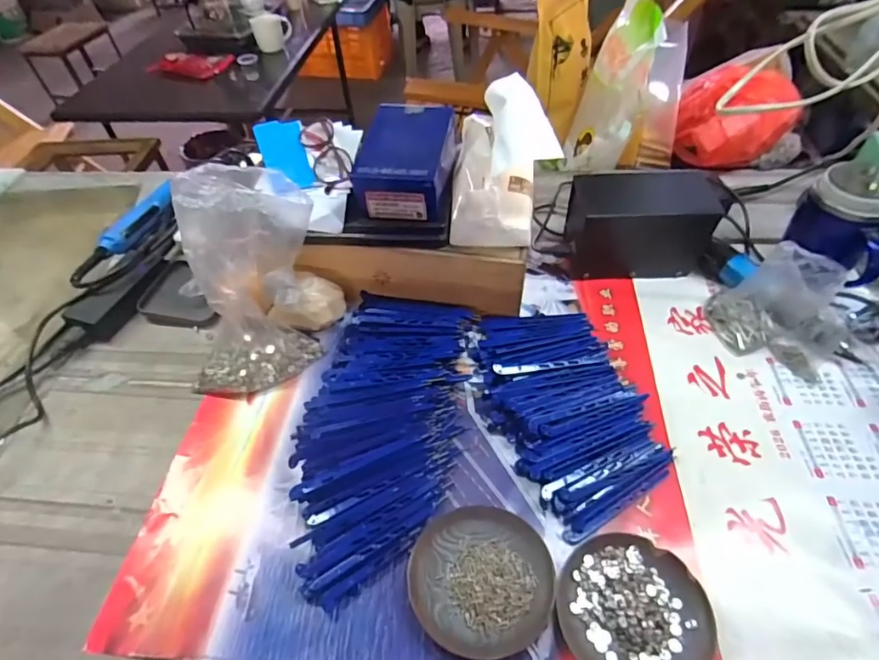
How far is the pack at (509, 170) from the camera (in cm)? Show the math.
Endpoints: (517, 72), (484, 247)
Actual span ≈ 19.9 cm
Span in pixels = √((517 − 484)² + (247 − 72)²) = 178 px
Focal length ≈ 500 px
Depth = focal length × actual span ÷ span in pixels = 500 × 19.9 ÷ 178 = 55.9 cm
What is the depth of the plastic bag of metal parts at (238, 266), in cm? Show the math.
Endpoints: (233, 165), (261, 392)
Actual span ≈ 24.6 cm
Span in pixels = √((261 − 233)² + (392 − 165)²) = 229 px
Depth = focal length × actual span ÷ span in pixels = 500 × 24.6 ÷ 229 = 53.7 cm
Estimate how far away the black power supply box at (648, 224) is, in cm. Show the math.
Endpoints: (567, 209), (730, 209)
Actual span ≈ 20.8 cm
Span in pixels = 730 − 567 = 163 px
Depth = focal length × actual span ÷ span in pixels = 500 × 20.8 ÷ 163 = 63.8 cm
